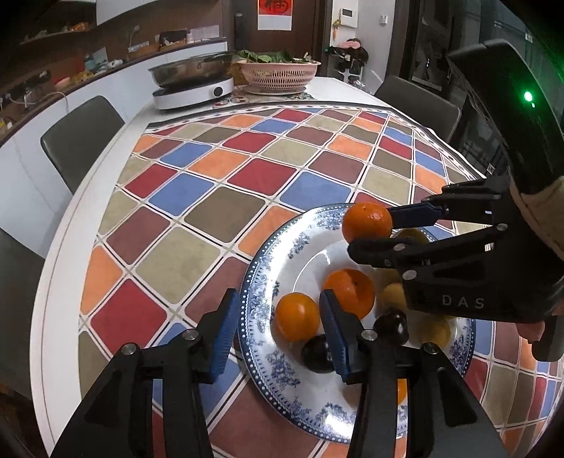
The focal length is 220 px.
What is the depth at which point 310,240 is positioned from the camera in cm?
19.3

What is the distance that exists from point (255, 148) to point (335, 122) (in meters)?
0.20

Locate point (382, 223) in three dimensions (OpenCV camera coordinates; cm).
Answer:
(7.1, -1.1, 13.8)

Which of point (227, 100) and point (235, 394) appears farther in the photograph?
point (227, 100)

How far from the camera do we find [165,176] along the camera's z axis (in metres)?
0.27

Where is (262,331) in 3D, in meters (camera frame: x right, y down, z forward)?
(-0.012, 0.063, 0.140)

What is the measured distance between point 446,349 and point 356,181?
8.71 inches

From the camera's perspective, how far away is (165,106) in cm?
44.1

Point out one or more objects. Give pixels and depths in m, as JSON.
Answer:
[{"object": "blue-and-white plate", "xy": [267, 352], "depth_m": 0.131}, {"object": "orange", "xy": [298, 317], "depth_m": 0.130}, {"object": "steel pan", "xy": [191, 70], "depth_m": 0.388}, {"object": "checkered tablecloth", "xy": [218, 176], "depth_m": 0.266}]

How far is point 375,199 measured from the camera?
0.24 metres

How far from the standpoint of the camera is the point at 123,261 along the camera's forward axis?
18.2 centimetres

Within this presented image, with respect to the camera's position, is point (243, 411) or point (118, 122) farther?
point (118, 122)

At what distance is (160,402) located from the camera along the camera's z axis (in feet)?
0.36

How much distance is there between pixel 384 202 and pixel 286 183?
124 mm

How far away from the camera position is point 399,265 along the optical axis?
100mm

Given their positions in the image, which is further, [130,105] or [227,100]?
[130,105]

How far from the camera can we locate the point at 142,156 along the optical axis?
0.31m

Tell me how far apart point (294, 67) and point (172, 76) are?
0.32 metres
